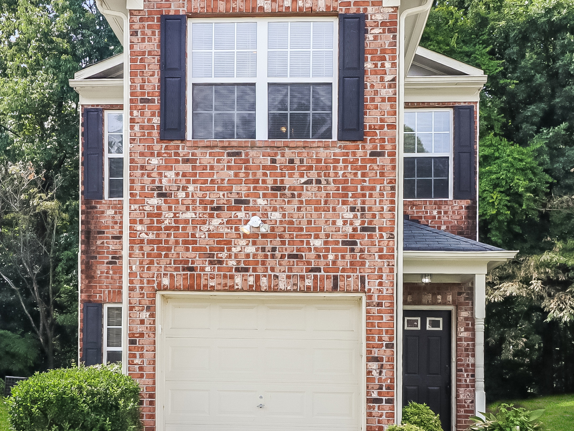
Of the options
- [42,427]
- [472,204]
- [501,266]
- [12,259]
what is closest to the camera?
[42,427]

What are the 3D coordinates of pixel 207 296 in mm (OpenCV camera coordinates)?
(-898, 913, 8808)

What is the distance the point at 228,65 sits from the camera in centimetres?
880

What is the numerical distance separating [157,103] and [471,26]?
17.6m

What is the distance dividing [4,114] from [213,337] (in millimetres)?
17755

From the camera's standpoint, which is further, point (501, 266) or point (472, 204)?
point (501, 266)

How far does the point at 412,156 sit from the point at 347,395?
5439 mm

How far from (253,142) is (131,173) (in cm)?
142

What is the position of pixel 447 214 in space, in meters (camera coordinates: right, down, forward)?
(2.71, -0.01, 12.82)

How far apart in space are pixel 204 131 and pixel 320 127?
1.33 meters

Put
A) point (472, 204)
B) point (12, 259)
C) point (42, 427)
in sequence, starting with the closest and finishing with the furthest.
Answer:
point (42, 427) < point (472, 204) < point (12, 259)

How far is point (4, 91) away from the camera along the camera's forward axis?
23.4 metres

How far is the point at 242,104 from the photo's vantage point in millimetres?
8763

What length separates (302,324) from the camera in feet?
28.8

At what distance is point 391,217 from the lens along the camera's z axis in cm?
848

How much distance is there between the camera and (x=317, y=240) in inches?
335

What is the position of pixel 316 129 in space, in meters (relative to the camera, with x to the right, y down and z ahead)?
(0.34, -0.97, 8.66)

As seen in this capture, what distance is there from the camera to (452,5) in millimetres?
25605

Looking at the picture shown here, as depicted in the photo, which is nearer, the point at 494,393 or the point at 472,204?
the point at 472,204

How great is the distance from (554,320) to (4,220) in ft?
55.9

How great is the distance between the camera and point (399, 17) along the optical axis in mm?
8624

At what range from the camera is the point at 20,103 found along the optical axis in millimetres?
23169

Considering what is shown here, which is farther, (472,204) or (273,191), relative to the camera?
(472,204)
